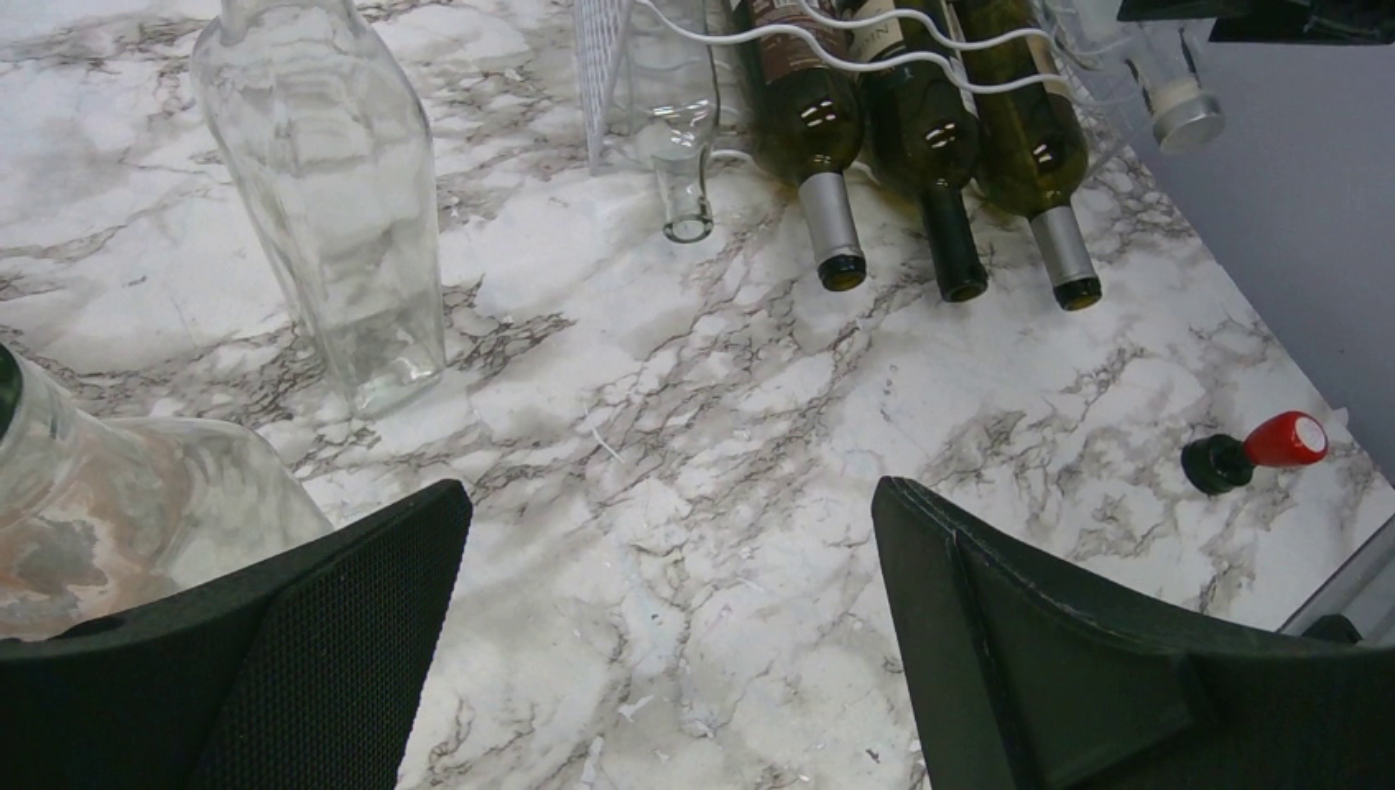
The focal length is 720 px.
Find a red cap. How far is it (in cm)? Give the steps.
Pixel: (1285, 443)
Edge pixels: (1285, 413), (1285, 466)
Apparent span = 466 − 413 = 53 px
Actual span ≈ 3.4 cm
Distance from the camera = focal length × actual span / apparent span = 720 × 3.4 / 53 = 46.2 cm
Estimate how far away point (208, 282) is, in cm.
35.9
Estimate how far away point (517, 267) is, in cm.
41.4
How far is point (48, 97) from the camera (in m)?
0.371
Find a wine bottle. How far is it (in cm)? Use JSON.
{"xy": [922, 124], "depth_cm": 46.6}
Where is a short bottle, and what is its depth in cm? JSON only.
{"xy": [89, 478], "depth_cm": 11.5}
